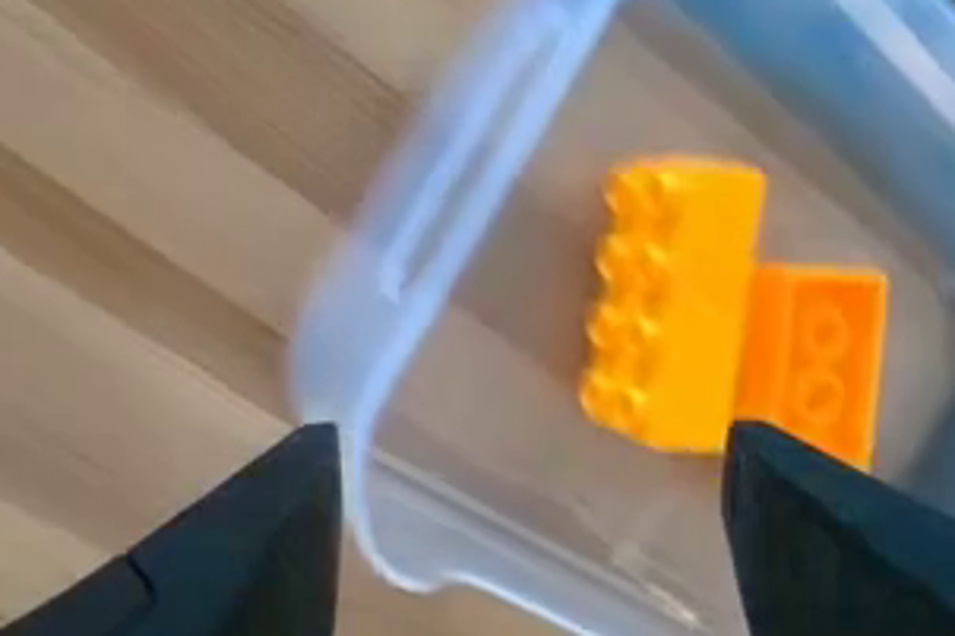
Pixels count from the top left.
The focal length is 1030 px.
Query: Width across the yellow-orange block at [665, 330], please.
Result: 34 mm
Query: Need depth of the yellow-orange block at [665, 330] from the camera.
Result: 228 mm
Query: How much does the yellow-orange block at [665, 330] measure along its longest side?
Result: 64 mm
